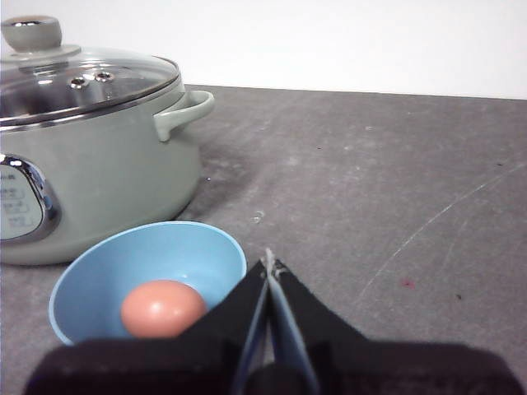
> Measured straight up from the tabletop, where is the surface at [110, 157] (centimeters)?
Relative to the tabletop, the height of the surface at [110, 157] is 10.0 centimeters.
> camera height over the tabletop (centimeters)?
The camera is 21.9 centimeters above the tabletop.
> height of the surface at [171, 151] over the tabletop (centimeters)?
Measured up from the tabletop, the surface at [171, 151] is at 8.3 centimeters.
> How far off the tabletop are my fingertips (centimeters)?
The tool tip's height over the tabletop is 12.8 centimeters.
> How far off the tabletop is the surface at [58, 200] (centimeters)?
Relative to the tabletop, the height of the surface at [58, 200] is 7.7 centimeters.
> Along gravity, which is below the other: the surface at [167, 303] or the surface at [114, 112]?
The one that's lower is the surface at [167, 303].
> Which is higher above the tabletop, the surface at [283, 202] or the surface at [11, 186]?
The one that's higher is the surface at [11, 186].
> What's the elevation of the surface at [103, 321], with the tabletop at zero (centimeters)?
Measured up from the tabletop, the surface at [103, 321] is at 2.2 centimeters.
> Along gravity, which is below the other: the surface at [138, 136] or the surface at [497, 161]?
The one that's lower is the surface at [497, 161].
